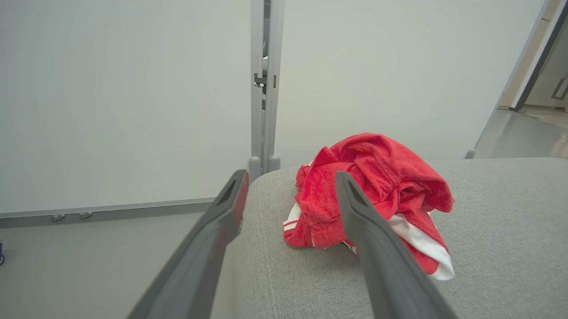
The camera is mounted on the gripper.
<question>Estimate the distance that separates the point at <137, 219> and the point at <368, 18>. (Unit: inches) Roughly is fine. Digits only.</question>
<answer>37</answer>
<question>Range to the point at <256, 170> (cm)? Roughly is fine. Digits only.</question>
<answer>72</answer>
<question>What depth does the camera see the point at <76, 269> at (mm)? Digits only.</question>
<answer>553</answer>
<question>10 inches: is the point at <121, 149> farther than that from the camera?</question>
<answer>yes</answer>
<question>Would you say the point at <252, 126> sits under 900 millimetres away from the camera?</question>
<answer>yes</answer>
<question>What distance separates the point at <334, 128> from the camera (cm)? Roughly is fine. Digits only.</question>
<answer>73</answer>
